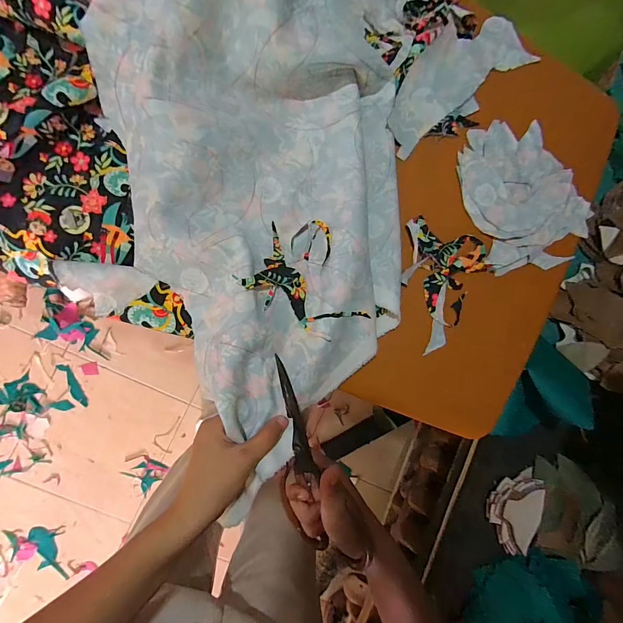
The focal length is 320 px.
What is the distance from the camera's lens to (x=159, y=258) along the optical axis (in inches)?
12.10

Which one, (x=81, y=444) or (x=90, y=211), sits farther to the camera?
(x=81, y=444)

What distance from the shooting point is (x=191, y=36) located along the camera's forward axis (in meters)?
0.281

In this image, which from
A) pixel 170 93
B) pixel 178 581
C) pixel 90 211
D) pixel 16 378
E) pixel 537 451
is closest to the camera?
pixel 170 93

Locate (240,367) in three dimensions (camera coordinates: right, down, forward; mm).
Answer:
(-64, 51, 293)

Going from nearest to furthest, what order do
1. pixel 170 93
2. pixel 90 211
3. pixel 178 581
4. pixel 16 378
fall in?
pixel 170 93, pixel 90 211, pixel 178 581, pixel 16 378

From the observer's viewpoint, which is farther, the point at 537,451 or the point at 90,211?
the point at 537,451

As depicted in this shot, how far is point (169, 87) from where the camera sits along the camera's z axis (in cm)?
28.8

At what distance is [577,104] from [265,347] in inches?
21.26

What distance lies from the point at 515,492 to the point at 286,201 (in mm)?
489

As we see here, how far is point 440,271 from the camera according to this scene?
0.377 metres

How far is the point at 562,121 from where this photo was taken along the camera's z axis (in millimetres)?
464

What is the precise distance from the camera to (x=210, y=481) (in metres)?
0.266

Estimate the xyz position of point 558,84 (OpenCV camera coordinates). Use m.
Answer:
(0.359, -0.330, 0.472)

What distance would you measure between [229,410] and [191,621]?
0.303 m

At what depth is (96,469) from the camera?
96.3 centimetres

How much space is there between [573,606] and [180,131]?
2.481ft

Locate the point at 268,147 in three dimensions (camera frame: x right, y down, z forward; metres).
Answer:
(-0.045, -0.171, 0.338)

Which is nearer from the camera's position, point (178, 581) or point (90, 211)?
point (90, 211)

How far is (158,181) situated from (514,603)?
27.07 inches

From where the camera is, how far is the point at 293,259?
341mm

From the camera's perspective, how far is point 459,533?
47.1cm

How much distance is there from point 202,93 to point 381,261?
24.1cm
